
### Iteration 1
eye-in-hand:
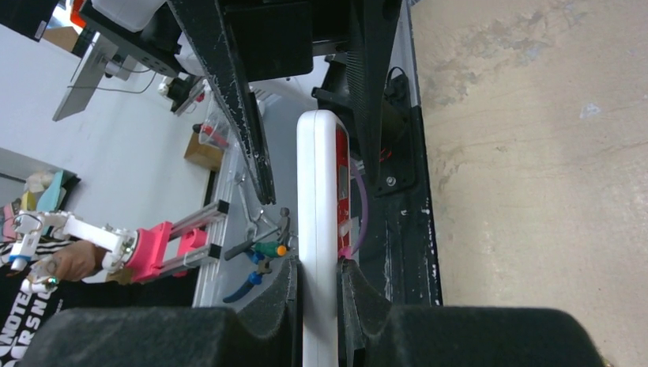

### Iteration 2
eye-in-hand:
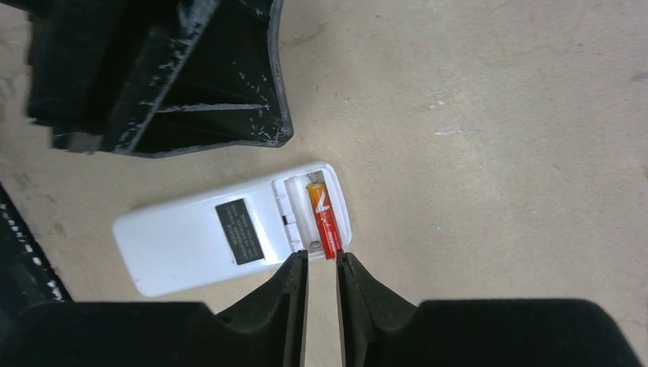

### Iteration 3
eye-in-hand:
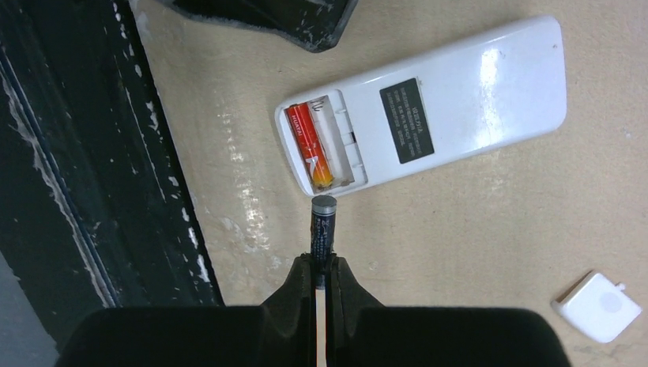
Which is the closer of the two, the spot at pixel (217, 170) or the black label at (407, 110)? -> The black label at (407, 110).
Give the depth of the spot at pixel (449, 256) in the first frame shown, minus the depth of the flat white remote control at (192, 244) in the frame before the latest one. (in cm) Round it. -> 19 cm.
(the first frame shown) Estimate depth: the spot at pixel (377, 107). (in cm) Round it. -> About 16 cm.
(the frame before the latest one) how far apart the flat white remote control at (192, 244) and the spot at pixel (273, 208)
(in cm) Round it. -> About 5 cm.
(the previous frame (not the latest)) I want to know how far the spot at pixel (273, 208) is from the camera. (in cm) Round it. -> About 19 cm.
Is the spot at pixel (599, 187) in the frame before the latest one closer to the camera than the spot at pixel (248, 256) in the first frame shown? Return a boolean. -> True
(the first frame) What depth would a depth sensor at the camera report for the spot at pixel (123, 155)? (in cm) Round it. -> About 242 cm.
